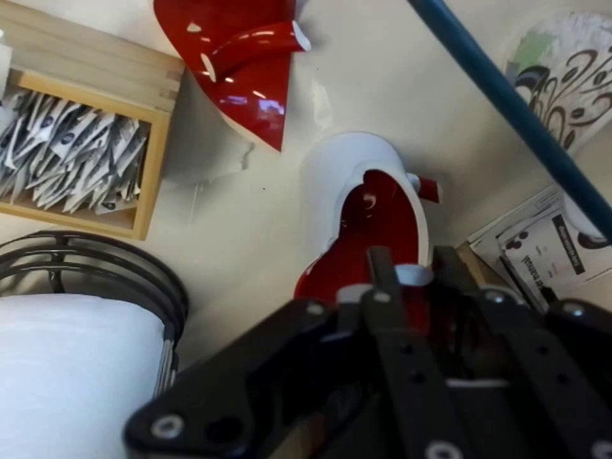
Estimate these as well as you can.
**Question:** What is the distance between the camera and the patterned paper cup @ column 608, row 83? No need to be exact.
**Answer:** 7 inches

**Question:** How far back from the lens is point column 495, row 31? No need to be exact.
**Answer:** 10 inches

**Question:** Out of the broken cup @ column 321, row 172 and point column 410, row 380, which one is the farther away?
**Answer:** the broken cup @ column 321, row 172

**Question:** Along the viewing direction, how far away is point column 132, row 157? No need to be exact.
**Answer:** 9 inches

